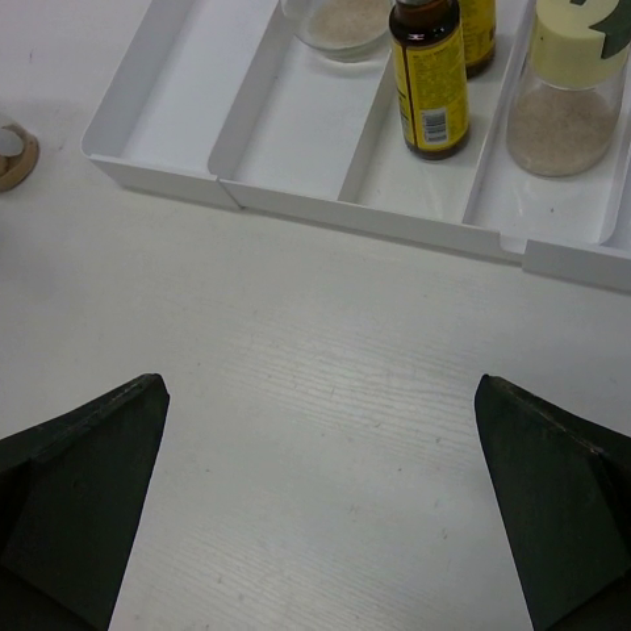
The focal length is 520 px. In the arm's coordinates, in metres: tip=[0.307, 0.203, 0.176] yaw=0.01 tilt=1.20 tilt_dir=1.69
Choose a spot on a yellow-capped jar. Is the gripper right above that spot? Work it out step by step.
Yellow-capped jar: at (571, 93)
Going straight down, the gripper lands at: (399, 441)
Gap right in the image ≈ 0.109 m
Gap up in the image ≈ 0.168 m
Image right, in the arm's axes = (cos(yaw), sin(yaw)) = (cos(0.01), sin(0.01)) = (1.000, 0.010)
Image up, in the arm's axes = (-sin(yaw), cos(yaw)) = (-0.010, 1.000)
Move = gap right × image right + gap up × image up = 0.109 × (1.000, 0.010) + 0.168 × (-0.010, 1.000) = (0.107, 0.169) m
Goal = tip + move = (0.307, 0.203) + (0.107, 0.169) = (0.414, 0.372) m
Length of the move = √(0.107² + 0.169²) = 0.200 m
Lined up (within 0.02 m)? 0.200 ≥ 0.02, so no
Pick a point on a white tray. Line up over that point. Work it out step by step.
White tray: at (166, 93)
Going straight down, the gripper lands at: (399, 441)
Gap right in the image ≈ -0.185 m
Gap up in the image ≈ 0.297 m
Image right, in the arm's axes = (cos(yaw), sin(yaw)) = (cos(0.01), sin(0.01)) = (1.000, 0.010)
Image up, in the arm's axes = (-sin(yaw), cos(yaw)) = (-0.010, 1.000)
Move = gap right × image right + gap up × image up = -0.185 × (1.000, 0.010) + 0.297 × (-0.010, 1.000) = (-0.188, 0.295) m
Goal = tip + move = (0.307, 0.203) + (-0.188, 0.295) = (0.119, 0.498) m
Length of the move = √((-0.188)² + 0.295²) = 0.350 m
Lined up to begin with (within 0.02 m)? 0.350 ≥ 0.02, so no
